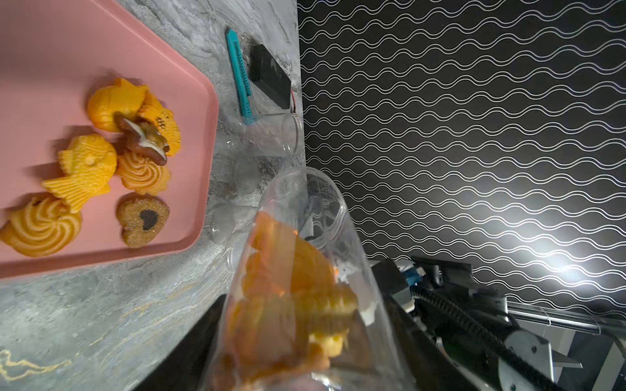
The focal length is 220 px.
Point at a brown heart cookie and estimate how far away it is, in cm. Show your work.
Location: (142, 213)
Edge pixels: (139, 198), (150, 241)
Size in the image = √((150 − 139)² + (241 − 198)²) = 44 px
Real size ≈ 4.5 cm
Depth = focal length × real size / size in the image = 220 × 4.5 / 44 = 22.5 cm
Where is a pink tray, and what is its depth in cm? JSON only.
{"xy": [72, 44], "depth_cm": 17.7}
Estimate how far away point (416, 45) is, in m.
0.619
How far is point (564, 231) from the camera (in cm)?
60.7
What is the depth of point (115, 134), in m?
0.207
